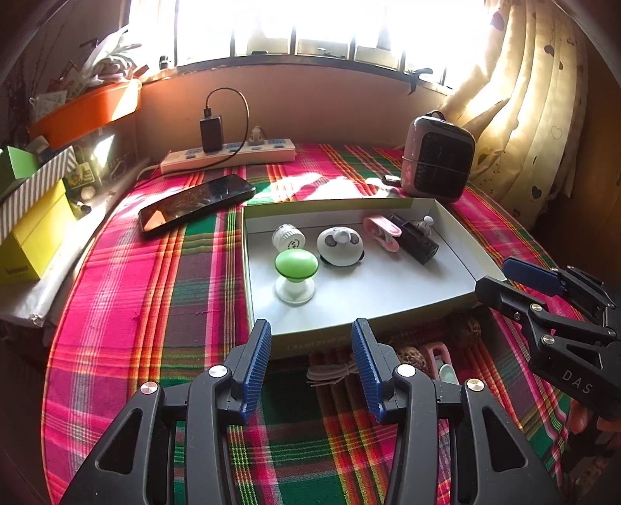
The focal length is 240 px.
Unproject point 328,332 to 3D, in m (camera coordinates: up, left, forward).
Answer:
(-0.042, -0.011, 0.143)

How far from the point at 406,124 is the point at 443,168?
1.069 ft

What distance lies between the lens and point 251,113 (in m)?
0.47

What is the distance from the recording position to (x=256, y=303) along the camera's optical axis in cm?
18.8

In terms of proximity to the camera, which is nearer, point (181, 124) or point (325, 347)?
point (325, 347)

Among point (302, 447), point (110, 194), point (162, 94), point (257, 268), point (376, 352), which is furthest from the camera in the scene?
point (162, 94)

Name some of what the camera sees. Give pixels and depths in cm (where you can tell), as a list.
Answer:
- shallow white tray (458, 230): 24.5 cm
- phone (196, 202): 27.7 cm
- coiled white cable (335, 373)
- plaid tablecloth (127, 311): 16.9 cm

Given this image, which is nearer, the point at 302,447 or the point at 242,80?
the point at 302,447

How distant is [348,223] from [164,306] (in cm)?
21.3

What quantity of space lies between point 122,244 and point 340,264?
10.35 inches

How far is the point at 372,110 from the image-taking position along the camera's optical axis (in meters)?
0.50

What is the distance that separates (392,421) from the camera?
0.06 meters

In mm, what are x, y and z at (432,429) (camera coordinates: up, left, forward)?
(-46, -34, 48)

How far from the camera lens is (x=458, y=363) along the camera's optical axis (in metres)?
0.16

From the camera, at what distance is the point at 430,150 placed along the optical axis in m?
0.29

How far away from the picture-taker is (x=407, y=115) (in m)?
0.51

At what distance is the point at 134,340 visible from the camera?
15.1cm

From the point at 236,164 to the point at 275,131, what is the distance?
0.19 meters
